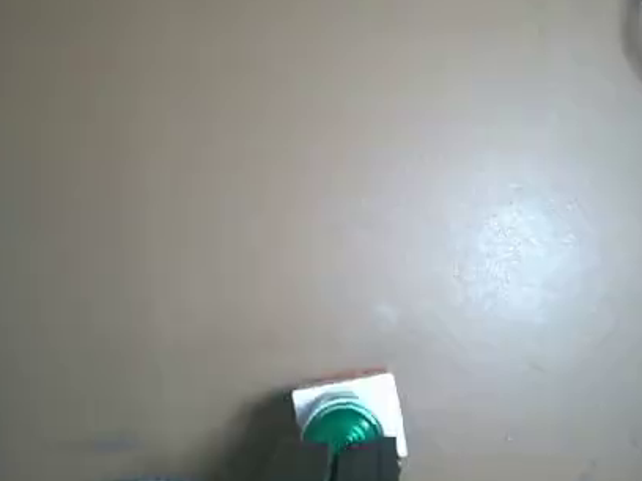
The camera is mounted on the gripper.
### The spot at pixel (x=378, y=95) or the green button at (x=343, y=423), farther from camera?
the spot at pixel (x=378, y=95)

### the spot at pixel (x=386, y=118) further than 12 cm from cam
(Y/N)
Y

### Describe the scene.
A plain greyish-beige surface fills most of the view, with a bright patch of glare on the right. Near the bottom, a round green object on a white square base with a reddish edge sits by the dark tips of a gripper. There is a shadow to its left and a bit of blue at the bottom edge.

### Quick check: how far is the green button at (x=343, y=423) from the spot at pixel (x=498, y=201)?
12.6 cm

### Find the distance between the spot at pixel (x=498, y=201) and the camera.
25.8 cm

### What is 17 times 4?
68.

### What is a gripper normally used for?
Grasping and holding objects.

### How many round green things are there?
Just one.

